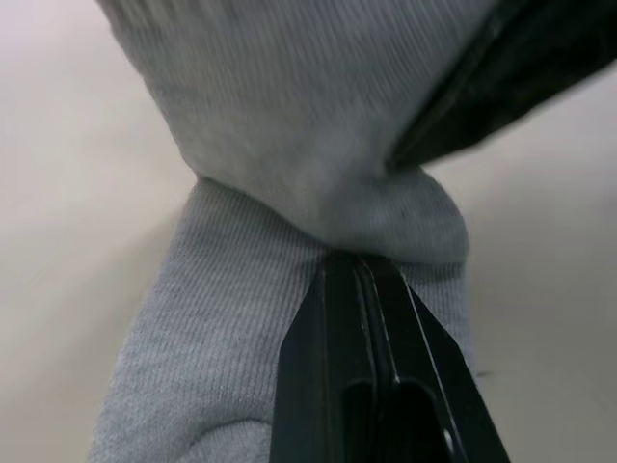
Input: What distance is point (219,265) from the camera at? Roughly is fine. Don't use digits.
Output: ninety-one millimetres
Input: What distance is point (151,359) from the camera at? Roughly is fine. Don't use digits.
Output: seventy-six millimetres
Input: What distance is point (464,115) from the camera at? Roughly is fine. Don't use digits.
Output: sixty-nine millimetres
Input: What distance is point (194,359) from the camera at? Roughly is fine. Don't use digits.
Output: seventy-six millimetres
